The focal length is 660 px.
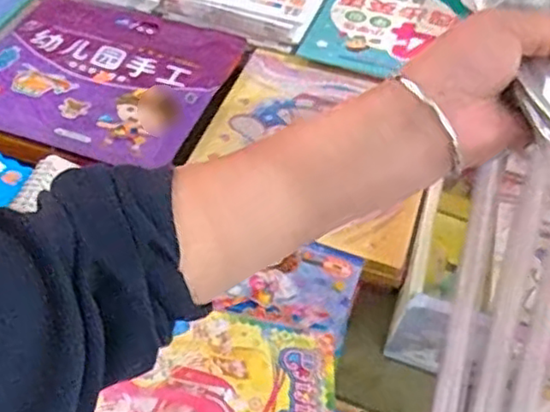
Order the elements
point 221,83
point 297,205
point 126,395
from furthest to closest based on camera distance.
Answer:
1. point 221,83
2. point 126,395
3. point 297,205

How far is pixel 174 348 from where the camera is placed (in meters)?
0.534

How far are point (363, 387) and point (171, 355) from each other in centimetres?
18.9

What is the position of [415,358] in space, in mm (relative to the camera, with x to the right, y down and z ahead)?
(124, 139, 630)

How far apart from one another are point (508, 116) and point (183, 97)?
1.564 feet

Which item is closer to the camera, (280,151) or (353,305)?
(280,151)

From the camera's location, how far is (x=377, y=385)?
62.5 cm

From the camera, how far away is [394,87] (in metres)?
0.349

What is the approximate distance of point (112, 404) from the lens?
492 mm

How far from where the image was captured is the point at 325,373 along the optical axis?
56.1 cm

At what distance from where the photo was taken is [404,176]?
34.9 cm

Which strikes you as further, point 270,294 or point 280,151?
point 270,294

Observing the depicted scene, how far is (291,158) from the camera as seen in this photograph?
342 millimetres

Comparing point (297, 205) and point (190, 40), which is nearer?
point (297, 205)

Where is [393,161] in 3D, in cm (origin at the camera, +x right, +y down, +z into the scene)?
(5.7, -2.2, 34.6)

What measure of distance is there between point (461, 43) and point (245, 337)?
30.7 cm

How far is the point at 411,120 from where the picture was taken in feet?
1.132

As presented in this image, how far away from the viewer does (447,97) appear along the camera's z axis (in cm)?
34.4

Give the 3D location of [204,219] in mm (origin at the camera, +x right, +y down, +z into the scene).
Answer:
(-36, 7, 331)

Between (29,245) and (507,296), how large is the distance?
424mm

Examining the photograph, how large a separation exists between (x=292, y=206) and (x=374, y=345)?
0.350 meters

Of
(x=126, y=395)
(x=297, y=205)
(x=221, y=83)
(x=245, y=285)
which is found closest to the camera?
(x=297, y=205)

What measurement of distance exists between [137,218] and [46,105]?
0.478 meters
